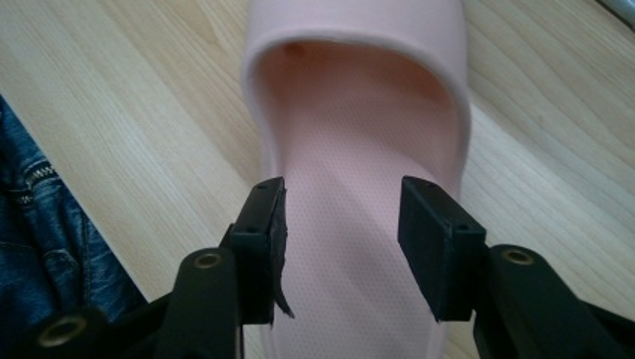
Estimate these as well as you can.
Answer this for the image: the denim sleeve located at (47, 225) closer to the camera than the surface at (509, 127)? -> No
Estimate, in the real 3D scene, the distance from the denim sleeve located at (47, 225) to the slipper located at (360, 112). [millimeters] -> 209
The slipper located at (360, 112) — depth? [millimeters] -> 158
